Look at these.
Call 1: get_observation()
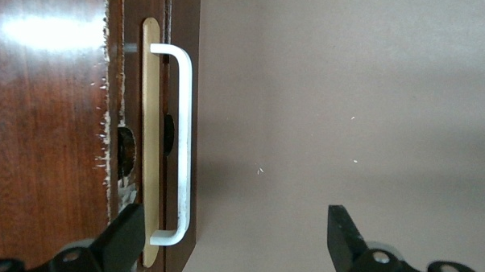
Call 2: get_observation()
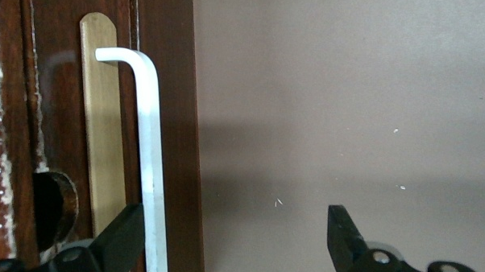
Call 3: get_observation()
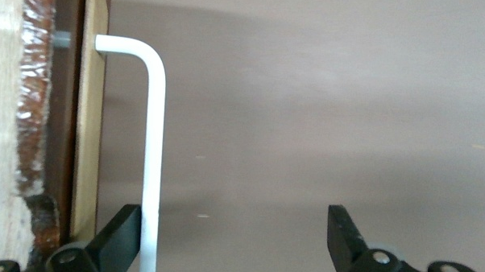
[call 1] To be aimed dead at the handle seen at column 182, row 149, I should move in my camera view up.
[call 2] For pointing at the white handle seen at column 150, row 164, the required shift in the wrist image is up.
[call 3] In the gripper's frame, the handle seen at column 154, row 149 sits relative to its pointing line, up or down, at 4.4cm up.
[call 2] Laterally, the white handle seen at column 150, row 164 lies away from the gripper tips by 4.9cm left.
